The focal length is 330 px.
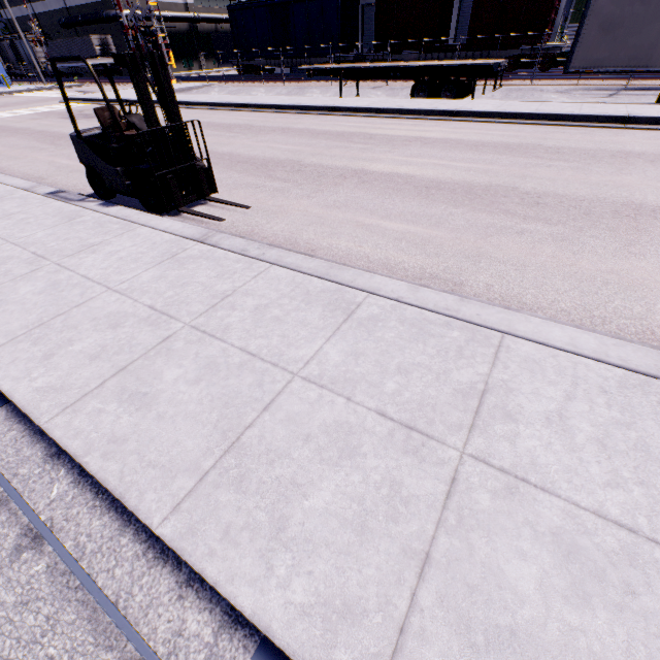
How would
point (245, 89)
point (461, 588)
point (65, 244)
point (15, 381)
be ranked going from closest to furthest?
point (461, 588) → point (15, 381) → point (65, 244) → point (245, 89)

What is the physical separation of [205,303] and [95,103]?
26868mm

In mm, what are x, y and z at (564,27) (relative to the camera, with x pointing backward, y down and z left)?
(-26969, -24735, -19173)

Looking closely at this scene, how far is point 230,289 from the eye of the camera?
11.4 ft

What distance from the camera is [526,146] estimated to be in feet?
27.8

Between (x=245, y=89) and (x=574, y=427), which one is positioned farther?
(x=245, y=89)

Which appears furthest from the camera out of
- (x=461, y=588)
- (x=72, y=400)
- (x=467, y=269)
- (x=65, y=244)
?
(x=65, y=244)

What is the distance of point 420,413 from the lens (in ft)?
7.27

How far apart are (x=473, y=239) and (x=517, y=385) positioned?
2944 mm

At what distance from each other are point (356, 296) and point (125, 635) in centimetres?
274

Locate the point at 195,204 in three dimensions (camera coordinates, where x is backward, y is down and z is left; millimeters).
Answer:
(-6258, -2376, 2552)

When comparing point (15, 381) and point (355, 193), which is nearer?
point (15, 381)

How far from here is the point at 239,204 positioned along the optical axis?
19.3 ft

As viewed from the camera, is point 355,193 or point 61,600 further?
point 355,193

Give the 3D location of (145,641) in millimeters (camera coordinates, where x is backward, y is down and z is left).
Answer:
(-1451, 1372, 809)

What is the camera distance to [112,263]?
13.2 ft

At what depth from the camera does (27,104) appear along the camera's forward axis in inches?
918

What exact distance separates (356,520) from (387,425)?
61 cm

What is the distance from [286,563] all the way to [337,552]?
25 cm

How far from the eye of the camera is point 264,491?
187 centimetres

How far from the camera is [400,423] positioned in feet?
7.09

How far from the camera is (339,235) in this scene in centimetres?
496

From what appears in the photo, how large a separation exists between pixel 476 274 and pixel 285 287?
2310 mm
